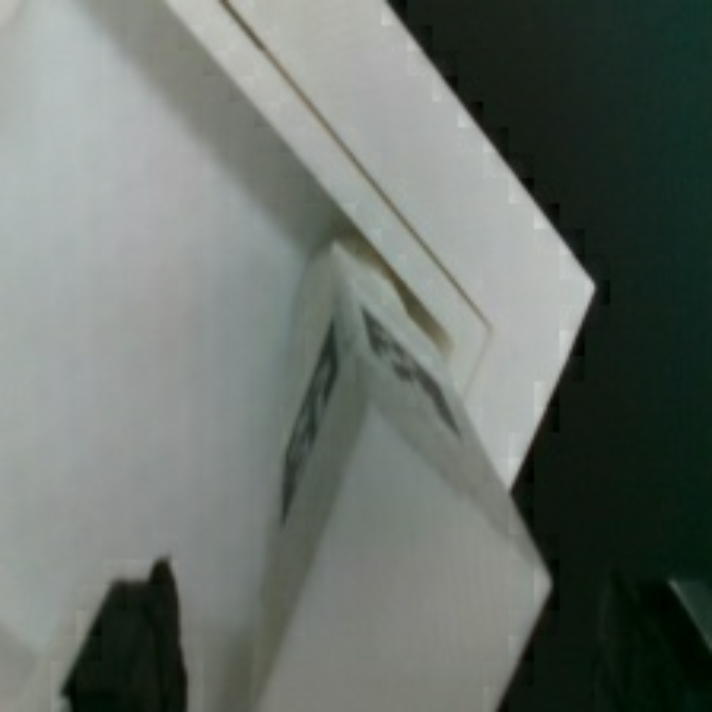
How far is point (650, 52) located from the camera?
15.2 cm

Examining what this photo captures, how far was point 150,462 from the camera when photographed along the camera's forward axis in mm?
155

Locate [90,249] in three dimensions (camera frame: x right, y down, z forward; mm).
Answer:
(-76, -16, 142)

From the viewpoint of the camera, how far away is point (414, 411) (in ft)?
0.25

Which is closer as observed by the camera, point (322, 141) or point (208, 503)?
point (322, 141)

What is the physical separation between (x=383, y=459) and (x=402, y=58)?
0.07m

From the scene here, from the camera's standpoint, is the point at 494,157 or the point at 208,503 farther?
the point at 208,503

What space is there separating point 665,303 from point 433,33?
93 mm

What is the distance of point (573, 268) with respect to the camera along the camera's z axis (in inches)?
5.25

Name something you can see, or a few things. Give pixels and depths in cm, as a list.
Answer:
- leg [398,478]: 6.3 cm
- tabletop [160,319]: 14.8 cm

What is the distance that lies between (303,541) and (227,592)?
104 millimetres

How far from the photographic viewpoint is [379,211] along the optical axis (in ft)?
0.41

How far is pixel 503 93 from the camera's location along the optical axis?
149mm

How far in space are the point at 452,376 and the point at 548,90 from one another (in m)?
0.06

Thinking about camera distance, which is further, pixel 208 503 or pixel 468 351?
pixel 208 503

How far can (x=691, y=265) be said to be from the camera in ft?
0.54

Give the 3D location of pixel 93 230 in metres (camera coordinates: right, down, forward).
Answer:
(-0.075, -0.019, 0.142)

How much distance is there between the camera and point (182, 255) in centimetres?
14.5
